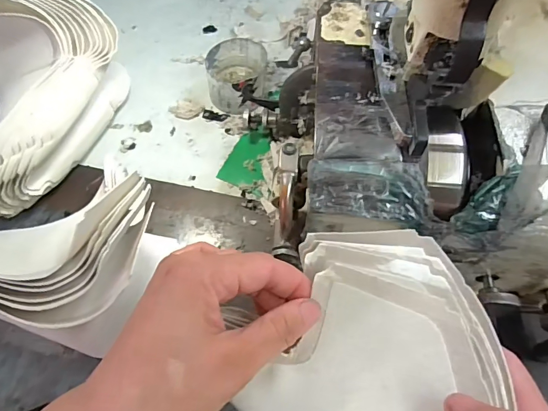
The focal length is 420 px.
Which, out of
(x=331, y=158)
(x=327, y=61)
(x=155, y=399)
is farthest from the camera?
(x=327, y=61)

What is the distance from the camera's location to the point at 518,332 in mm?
375

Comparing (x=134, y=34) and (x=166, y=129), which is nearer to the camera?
(x=166, y=129)

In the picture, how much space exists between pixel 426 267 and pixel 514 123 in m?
0.142

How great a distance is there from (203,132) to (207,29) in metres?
0.174

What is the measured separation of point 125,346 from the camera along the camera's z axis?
0.181m

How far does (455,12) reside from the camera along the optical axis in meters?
0.214

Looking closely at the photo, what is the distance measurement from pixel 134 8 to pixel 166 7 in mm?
45

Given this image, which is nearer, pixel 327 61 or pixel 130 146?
pixel 327 61

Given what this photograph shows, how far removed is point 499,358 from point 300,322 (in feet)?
0.323

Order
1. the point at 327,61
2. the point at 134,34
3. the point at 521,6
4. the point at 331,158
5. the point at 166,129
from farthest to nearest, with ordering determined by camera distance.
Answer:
the point at 134,34 → the point at 166,129 → the point at 521,6 → the point at 327,61 → the point at 331,158

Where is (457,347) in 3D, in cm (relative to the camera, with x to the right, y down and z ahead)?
(9.3, 7.1, 21.6)

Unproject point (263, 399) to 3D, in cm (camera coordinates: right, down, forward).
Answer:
(-0.6, 10.3, 22.5)

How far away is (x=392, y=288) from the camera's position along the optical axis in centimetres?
22.6

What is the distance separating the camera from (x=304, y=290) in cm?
22.6

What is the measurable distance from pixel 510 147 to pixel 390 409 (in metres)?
0.192

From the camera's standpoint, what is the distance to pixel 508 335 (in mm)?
377

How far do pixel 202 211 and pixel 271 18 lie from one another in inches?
11.80

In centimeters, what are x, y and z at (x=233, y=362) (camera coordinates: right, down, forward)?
(-1.8, 6.9, 18.5)

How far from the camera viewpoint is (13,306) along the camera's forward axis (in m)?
0.275

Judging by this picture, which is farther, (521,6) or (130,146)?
(130,146)

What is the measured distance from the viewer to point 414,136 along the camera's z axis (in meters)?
0.277

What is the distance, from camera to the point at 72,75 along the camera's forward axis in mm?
376
